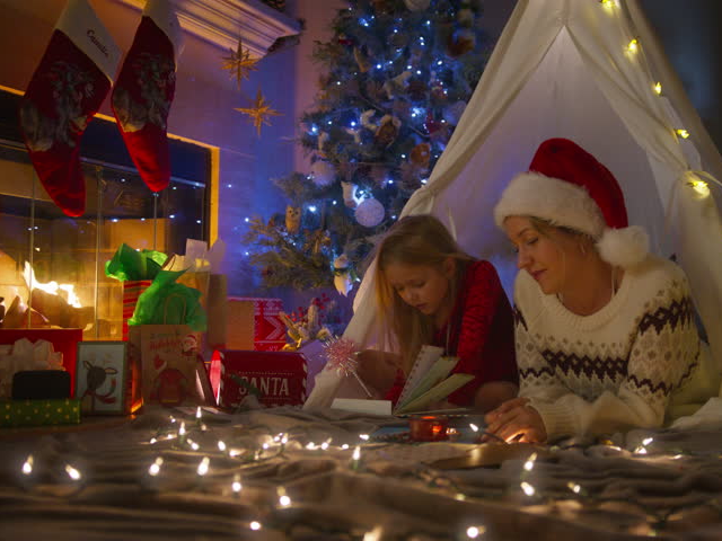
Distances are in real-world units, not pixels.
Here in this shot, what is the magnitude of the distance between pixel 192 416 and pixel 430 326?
92 centimetres

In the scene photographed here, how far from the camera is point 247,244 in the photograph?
4.89m

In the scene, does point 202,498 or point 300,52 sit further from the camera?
point 300,52

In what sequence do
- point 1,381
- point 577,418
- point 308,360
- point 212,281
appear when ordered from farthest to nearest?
point 308,360 > point 212,281 > point 1,381 > point 577,418

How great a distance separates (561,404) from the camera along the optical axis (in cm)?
203

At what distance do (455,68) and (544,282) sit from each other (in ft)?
6.99

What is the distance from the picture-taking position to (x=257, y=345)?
4.51 metres

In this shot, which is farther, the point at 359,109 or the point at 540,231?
the point at 359,109

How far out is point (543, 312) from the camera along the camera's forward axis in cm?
232

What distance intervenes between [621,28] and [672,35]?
2457 millimetres

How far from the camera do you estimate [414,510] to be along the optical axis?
1283 millimetres

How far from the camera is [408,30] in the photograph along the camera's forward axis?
4.02m

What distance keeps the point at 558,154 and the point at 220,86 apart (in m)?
2.96

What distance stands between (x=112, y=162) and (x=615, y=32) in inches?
103

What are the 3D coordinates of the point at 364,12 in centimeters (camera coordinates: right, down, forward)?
(2, -139, 414)

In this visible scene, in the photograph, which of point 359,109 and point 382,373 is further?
point 359,109

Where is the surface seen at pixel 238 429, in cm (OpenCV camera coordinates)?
(-33, 44, 212)

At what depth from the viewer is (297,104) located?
550 cm

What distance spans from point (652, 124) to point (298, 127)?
3251 mm

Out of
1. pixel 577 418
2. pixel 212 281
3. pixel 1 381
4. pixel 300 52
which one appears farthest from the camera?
pixel 300 52

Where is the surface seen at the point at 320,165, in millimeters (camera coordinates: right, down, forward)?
(-218, -579, 4223)

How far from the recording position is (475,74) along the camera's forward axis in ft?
13.4

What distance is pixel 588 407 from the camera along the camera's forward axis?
2013mm
